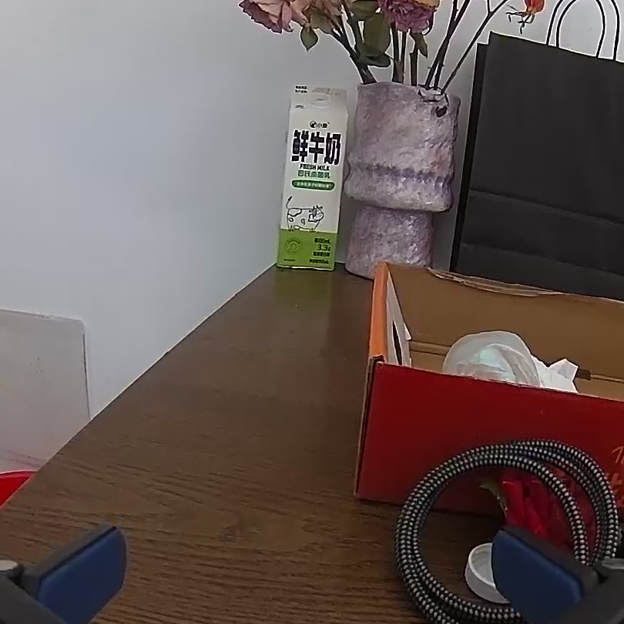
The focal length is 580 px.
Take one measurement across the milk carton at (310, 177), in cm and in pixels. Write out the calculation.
Actual size ≈ 7.0 cm
Endpoints: (284, 175), (342, 180)
Size in pixels = √((342 - 284)² + (180 - 175)²) = 58 px
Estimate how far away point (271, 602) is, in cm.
20.7
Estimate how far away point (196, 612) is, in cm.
19.8
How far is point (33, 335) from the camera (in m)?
0.95
